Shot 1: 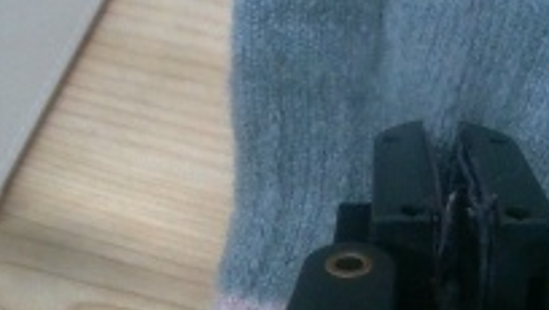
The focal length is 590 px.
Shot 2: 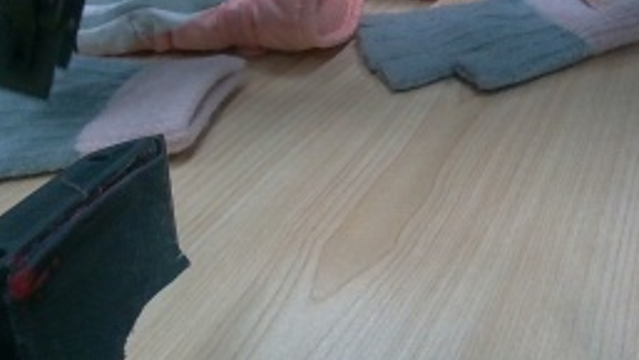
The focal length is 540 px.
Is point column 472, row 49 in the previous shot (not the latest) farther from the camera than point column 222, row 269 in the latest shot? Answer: No.
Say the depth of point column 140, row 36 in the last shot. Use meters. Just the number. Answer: 0.333
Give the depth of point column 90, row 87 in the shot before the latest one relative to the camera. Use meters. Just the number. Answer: 0.199
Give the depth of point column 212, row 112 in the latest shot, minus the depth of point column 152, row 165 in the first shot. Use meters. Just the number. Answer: 0.093
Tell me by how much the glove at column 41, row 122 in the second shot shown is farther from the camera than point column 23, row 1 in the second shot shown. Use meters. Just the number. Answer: 0.065
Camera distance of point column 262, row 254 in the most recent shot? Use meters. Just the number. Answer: 0.191
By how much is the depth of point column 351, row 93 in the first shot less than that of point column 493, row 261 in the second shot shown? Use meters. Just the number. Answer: 0.030
